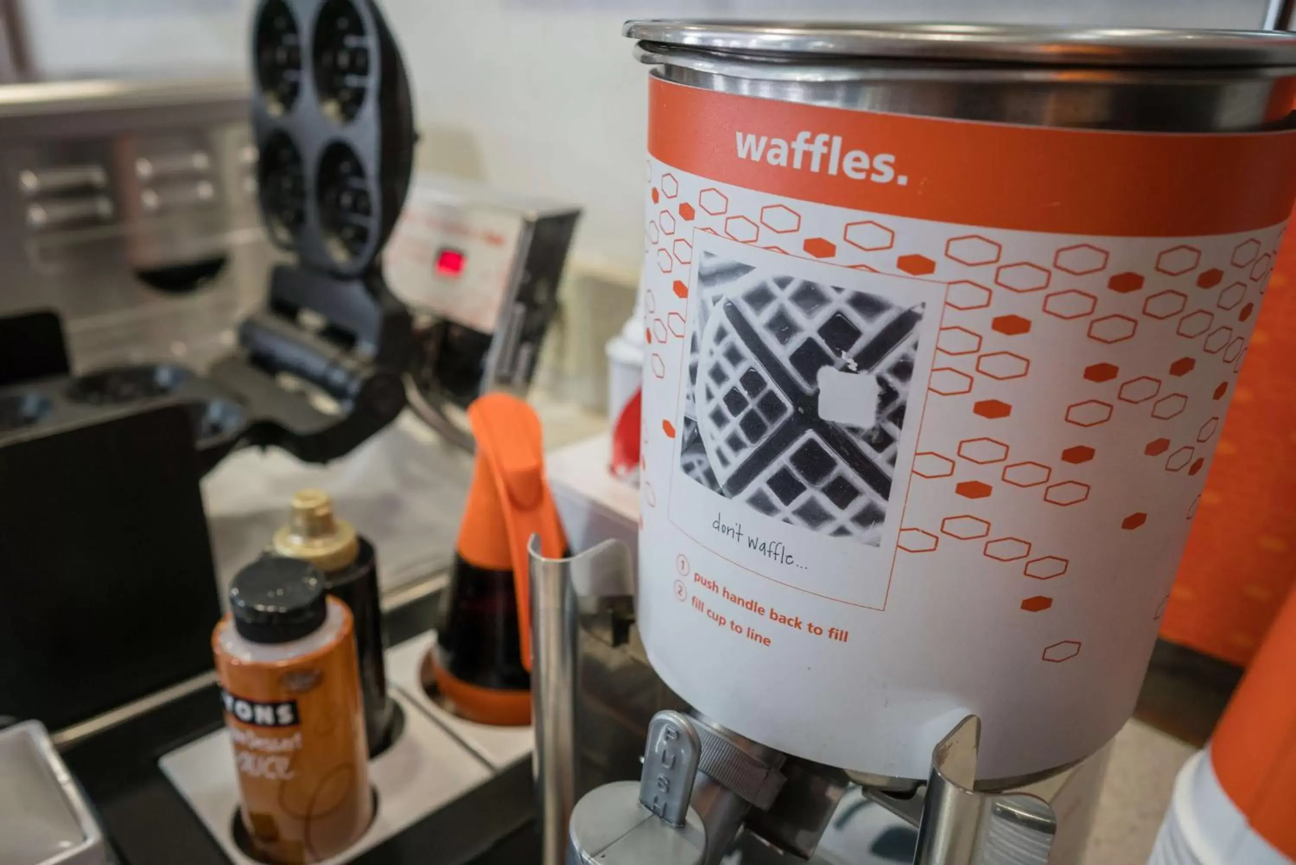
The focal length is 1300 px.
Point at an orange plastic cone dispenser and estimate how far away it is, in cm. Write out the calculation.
Pixel: (497, 570)
Edge pixels: (478, 720), (515, 398)
Size in the image = sqrt((515 - 478)^2 + (720 - 398)^2) = 324 px
Real size: about 18.5 cm
Distance from the camera = focal length * real size / size in the image = 1300 * 18.5 / 324 = 74.2 cm
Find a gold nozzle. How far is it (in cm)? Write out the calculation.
Pixel: (316, 533)
Edge pixels: (293, 510), (350, 563)
Size in the image = sqrt((350 - 293)^2 + (563 - 510)^2) = 78 px
Real size: about 4.3 cm
Distance from the camera = focal length * real size / size in the image = 1300 * 4.3 / 78 = 71.7 cm
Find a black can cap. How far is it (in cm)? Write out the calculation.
Pixel: (277, 599)
Edge pixels: (230, 608), (323, 593)
Size in the image = sqrt((323 - 230)^2 + (608 - 593)^2) = 94 px
Real size: about 4.6 cm
Distance from the camera = focal length * real size / size in the image = 1300 * 4.6 / 94 = 63.6 cm
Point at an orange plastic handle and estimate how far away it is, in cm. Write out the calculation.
Pixel: (517, 492)
Edge pixels: (502, 393), (530, 668)
Size in the image = sqrt((530 - 502)^2 + (668 - 393)^2) = 276 px
Real size: about 14.8 cm
Distance from the camera = focal length * real size / size in the image = 1300 * 14.8 / 276 = 69.7 cm
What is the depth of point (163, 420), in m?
0.735
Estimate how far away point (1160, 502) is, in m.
0.474
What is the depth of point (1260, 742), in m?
0.513
